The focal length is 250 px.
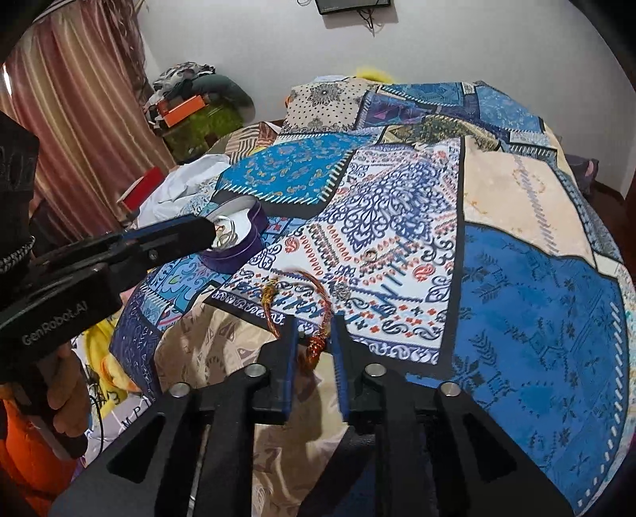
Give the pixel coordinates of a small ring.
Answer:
[371,254]

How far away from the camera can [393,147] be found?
322 mm

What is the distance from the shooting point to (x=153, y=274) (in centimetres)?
31.8

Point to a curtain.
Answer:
[67, 131]

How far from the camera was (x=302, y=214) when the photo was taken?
0.295m

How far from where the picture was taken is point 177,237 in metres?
0.110

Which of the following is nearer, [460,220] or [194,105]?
[460,220]

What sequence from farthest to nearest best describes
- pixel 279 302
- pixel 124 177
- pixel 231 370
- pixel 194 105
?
pixel 124 177, pixel 194 105, pixel 279 302, pixel 231 370

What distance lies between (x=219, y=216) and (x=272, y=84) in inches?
62.05

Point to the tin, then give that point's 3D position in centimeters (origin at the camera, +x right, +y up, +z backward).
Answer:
(238, 242), at (-7.7, 2.2, -25.7)

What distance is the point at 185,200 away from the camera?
727mm

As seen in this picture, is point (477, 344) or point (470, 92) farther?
point (470, 92)

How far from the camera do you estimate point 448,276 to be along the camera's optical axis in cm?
14.4

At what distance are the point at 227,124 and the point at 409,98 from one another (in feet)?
4.615

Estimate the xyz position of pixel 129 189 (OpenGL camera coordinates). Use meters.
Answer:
(-0.950, 0.386, -0.996)

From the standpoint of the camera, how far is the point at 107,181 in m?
1.246

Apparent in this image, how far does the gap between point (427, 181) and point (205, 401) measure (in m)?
0.242

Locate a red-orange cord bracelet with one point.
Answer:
(296, 304)

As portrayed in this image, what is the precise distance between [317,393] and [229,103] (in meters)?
1.921

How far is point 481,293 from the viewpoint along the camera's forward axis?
12.1cm

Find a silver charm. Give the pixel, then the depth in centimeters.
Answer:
[342,293], 16.0 centimeters

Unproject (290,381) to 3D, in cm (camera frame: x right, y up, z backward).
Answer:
(-0.7, -4.0, -7.7)
